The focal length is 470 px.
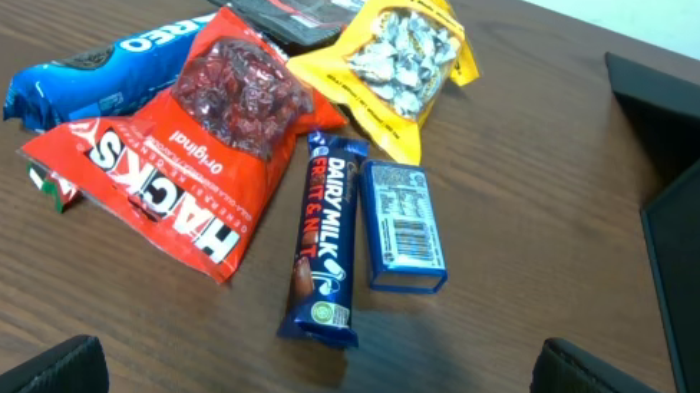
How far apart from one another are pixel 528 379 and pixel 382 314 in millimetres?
81

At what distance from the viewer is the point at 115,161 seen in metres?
0.222

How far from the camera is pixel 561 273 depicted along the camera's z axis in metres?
0.298

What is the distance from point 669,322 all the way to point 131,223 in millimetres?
314

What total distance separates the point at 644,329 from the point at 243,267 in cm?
23.8

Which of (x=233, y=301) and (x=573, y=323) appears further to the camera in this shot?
(x=573, y=323)

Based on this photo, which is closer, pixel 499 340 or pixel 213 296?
pixel 213 296

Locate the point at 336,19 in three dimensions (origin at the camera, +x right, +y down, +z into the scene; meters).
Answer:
(-0.011, -0.137, 0.361)

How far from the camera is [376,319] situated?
24.4cm

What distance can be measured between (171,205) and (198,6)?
23.5 centimetres

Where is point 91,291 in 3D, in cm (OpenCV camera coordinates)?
(-12.3, 4.5, 21.1)

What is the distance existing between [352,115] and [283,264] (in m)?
0.129

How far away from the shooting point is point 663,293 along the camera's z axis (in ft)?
1.006

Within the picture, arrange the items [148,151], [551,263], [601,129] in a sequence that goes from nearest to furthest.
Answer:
[148,151], [551,263], [601,129]

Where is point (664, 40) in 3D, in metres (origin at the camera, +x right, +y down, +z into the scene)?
(0.380, -0.189, 0.588)

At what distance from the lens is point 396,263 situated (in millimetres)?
243

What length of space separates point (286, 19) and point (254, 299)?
21.5 cm

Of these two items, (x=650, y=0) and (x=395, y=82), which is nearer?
(x=395, y=82)

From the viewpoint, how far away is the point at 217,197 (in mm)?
235

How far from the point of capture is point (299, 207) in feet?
0.908

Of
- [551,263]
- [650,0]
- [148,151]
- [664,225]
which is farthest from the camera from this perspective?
[650,0]

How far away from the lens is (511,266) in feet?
0.957

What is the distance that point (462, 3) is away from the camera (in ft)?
1.703
